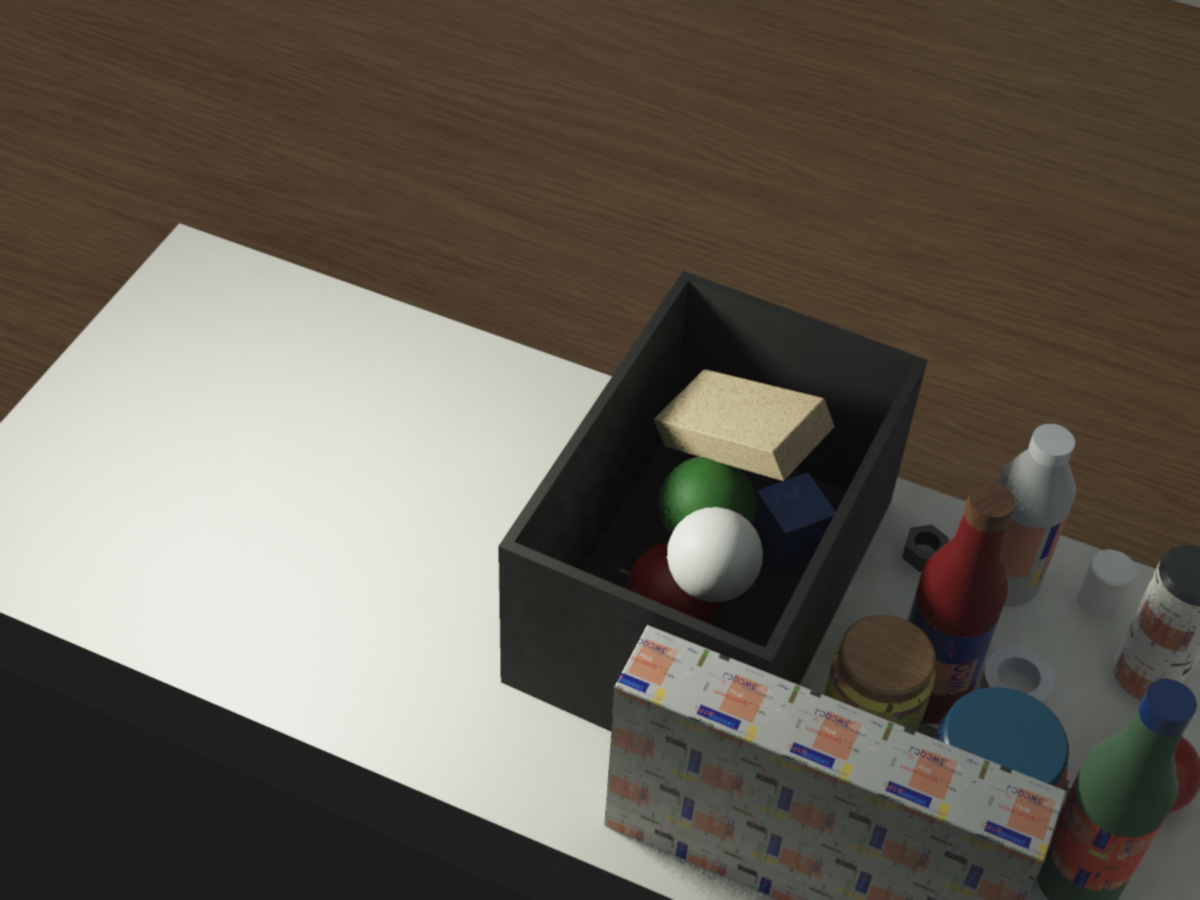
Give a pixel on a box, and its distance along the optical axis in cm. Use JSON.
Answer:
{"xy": [811, 788], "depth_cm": 109.6}

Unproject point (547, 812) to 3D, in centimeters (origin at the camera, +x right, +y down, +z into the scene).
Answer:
(-3.7, 25.7, 125.5)

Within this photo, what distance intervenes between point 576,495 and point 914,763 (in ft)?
1.11

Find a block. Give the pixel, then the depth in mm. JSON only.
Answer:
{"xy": [792, 519], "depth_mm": 1370}

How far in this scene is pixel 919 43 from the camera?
133.34 inches

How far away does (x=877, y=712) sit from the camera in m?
1.19

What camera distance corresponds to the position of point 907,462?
2.71 meters

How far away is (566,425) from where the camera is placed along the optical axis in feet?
4.88

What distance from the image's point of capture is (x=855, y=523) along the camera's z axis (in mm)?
1279

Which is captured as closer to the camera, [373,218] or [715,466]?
[715,466]

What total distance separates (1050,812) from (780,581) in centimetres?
36.7

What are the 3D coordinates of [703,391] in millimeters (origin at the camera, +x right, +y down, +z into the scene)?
(77, -44, 1323)

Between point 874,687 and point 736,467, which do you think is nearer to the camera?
point 874,687

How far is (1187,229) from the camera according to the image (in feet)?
10.09

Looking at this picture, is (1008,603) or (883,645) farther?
(1008,603)

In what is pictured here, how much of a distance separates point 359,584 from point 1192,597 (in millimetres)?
615

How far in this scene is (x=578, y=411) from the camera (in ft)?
4.92

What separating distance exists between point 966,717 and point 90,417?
762 mm

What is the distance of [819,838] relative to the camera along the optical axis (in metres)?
1.14
